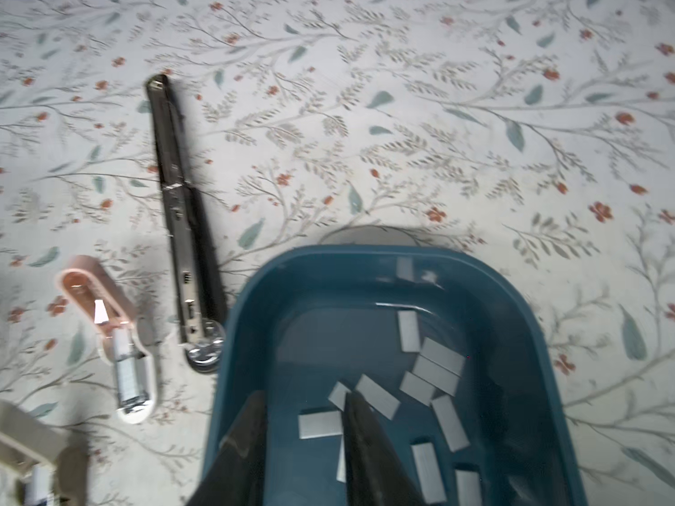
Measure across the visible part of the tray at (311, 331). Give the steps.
Actual size: about 16.4 cm
Opposite edges: (218, 379), (553, 379)
Apparent size = 553 - 218 = 335 px
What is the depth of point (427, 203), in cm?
26.3
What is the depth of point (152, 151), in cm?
31.6
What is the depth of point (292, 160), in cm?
29.4
